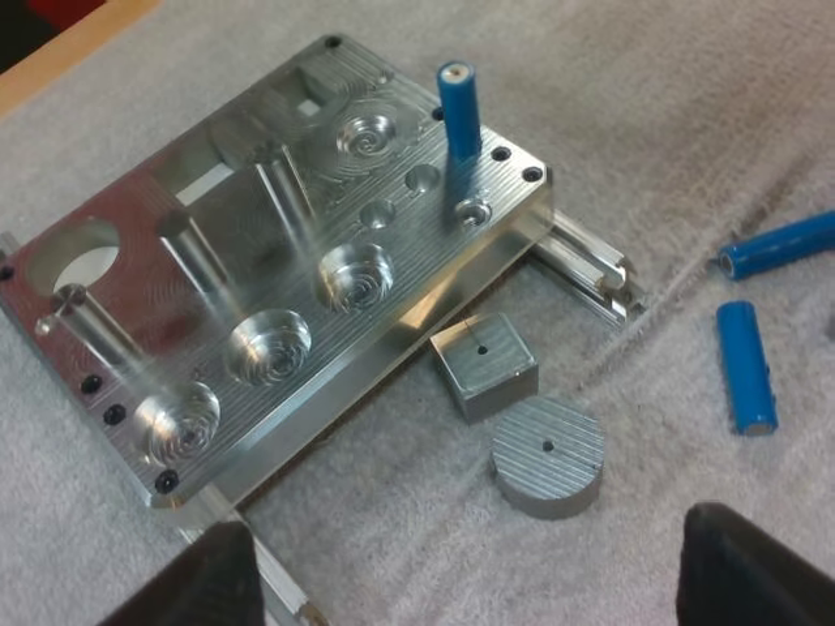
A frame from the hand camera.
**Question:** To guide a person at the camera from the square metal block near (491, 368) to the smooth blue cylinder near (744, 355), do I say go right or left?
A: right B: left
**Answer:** A

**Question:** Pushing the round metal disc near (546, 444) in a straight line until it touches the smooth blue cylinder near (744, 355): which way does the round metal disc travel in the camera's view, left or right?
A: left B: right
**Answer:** B

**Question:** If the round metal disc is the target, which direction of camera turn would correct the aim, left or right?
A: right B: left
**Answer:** A

